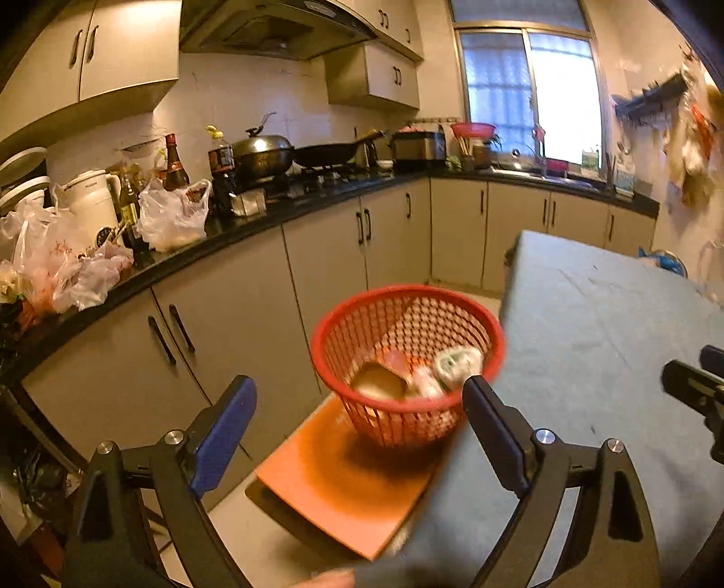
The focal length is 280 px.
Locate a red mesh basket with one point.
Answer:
(407, 296)

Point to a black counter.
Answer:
(254, 226)

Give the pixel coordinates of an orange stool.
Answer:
(344, 493)

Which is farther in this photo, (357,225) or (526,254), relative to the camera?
(357,225)

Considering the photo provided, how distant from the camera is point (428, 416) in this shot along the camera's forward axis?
225 mm

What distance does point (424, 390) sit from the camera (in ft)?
0.92

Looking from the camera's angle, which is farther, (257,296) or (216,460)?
(257,296)

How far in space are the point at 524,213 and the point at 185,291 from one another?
155.5 centimetres

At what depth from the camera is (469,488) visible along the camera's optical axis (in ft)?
0.45

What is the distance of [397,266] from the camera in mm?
1375

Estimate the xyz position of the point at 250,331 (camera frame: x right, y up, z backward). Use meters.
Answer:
(-0.293, -0.083, -0.698)

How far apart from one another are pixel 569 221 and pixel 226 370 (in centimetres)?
166.4

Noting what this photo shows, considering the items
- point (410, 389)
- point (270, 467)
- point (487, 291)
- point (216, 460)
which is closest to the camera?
point (216, 460)

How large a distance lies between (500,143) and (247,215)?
1.78m

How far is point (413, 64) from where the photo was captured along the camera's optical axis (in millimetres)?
1492

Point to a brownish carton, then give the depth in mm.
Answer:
(378, 382), 302 mm

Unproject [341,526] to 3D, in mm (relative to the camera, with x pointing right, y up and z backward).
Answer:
(-23, -271, -251)

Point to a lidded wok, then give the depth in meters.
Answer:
[263,154], 0.809 meters

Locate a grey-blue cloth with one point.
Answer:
[597, 344]

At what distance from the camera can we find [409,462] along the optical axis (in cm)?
32.0

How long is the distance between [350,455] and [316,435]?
0.203ft

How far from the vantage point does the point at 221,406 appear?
8.3 centimetres

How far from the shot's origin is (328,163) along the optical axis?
1136mm
